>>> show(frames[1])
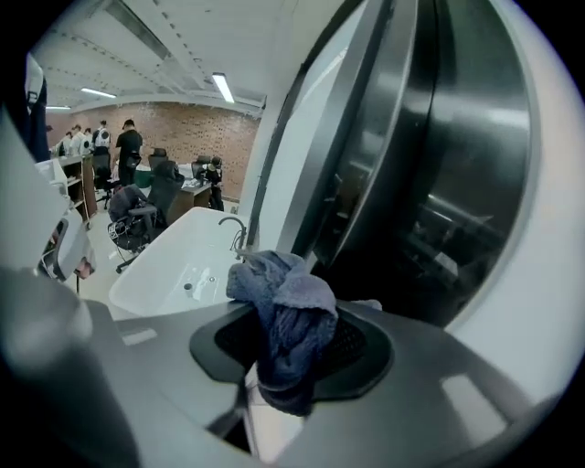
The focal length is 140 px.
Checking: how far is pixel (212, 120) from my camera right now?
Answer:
Maybe 2575 mm.
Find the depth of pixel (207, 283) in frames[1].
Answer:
About 1110 mm.
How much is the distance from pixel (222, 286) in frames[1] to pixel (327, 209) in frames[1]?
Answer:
Around 1338 mm, point to point.
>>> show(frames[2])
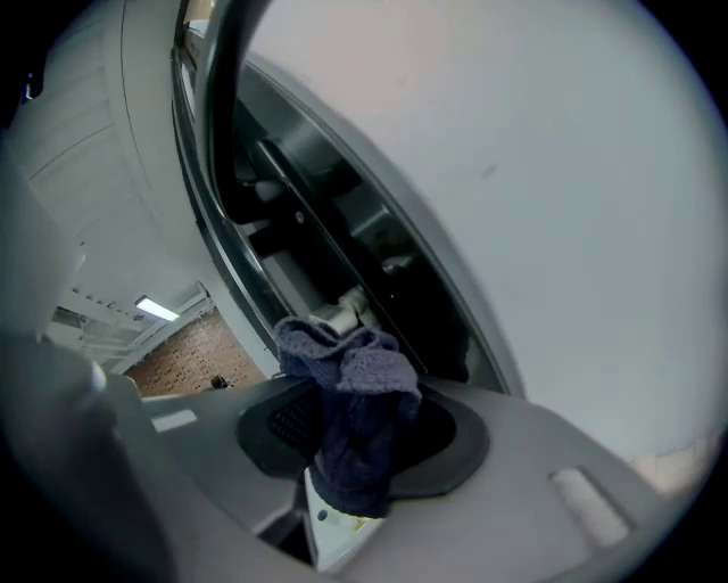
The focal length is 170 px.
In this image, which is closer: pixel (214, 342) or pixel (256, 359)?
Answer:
It's pixel (256, 359).
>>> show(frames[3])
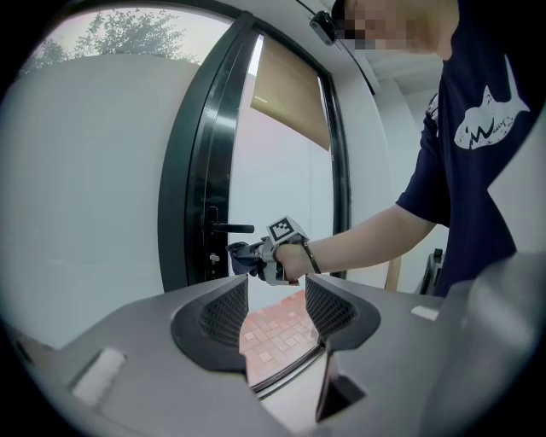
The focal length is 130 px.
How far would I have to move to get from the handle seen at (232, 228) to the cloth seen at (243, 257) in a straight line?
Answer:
Best guess: 85 mm.
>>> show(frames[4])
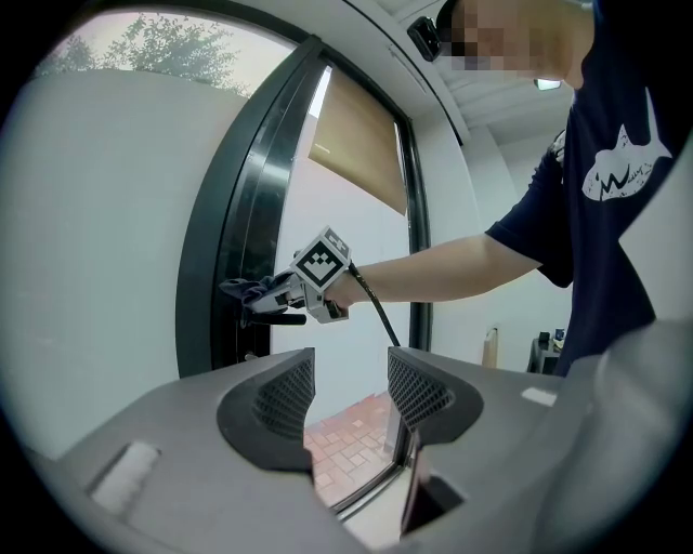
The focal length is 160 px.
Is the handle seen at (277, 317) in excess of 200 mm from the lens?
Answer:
Yes
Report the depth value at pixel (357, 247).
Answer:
Somewhere near 571 mm.
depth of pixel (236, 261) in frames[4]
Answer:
That's 276 mm.
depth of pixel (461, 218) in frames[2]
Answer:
It's about 68 mm away.
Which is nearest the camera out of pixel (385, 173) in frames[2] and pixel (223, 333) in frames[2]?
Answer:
Looks like pixel (385, 173) in frames[2].
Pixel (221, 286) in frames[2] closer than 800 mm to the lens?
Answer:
No
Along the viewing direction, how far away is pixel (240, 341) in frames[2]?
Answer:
I'd say 2011 mm.
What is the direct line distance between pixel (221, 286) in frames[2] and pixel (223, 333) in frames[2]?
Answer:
About 1336 mm, straight-line.
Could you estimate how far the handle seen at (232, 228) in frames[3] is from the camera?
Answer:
345 mm, roughly.
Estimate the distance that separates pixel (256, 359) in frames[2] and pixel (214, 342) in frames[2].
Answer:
About 1524 mm, straight-line.
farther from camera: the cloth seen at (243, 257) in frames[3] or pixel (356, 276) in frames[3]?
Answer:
Pixel (356, 276) in frames[3] is the more distant one.
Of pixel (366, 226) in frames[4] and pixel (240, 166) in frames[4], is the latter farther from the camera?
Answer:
No
